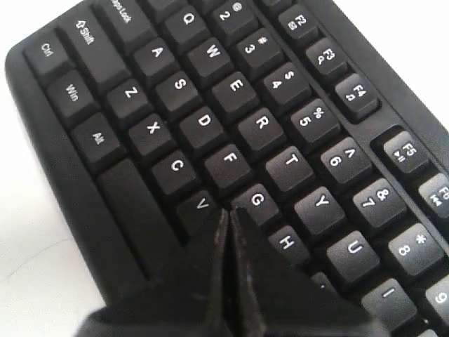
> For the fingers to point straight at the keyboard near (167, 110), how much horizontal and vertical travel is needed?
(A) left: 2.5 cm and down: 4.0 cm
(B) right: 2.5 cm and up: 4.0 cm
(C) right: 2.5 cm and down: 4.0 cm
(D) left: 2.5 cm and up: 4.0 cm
D
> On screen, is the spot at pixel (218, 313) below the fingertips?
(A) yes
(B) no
A
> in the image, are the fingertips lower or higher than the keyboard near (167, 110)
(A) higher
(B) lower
B
